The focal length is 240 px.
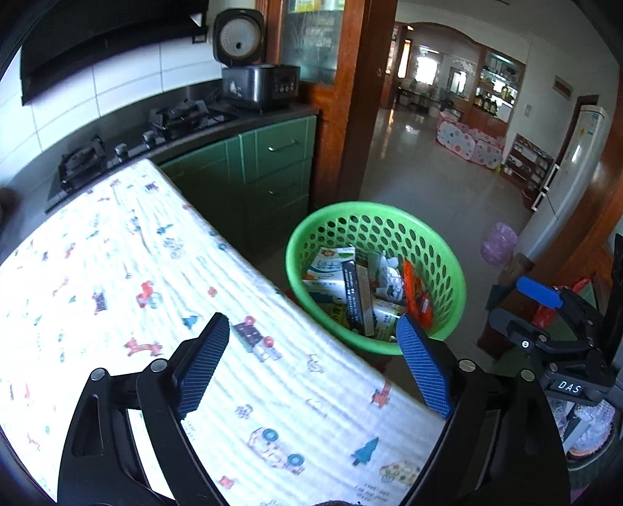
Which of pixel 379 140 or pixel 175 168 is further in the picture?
pixel 379 140

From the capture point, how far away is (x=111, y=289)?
229 mm

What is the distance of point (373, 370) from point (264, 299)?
13.5cm

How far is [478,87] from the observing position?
2864 mm

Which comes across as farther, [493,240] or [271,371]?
[493,240]

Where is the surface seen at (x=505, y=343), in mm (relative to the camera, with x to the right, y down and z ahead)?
(953, 457, 841)

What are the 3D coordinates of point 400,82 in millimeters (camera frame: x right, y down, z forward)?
(2048, -3968, 4341)

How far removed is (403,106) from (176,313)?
611.1cm

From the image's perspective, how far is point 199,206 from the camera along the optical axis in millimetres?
762

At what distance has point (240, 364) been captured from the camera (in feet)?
0.654

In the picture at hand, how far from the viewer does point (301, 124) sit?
89.5 centimetres

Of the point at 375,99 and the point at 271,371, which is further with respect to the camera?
the point at 375,99

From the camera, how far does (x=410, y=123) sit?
379.2cm

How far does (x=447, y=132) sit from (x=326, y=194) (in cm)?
304.7

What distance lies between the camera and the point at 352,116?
0.917 meters

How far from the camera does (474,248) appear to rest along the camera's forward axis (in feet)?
4.994

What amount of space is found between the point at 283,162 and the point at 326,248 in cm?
66.1

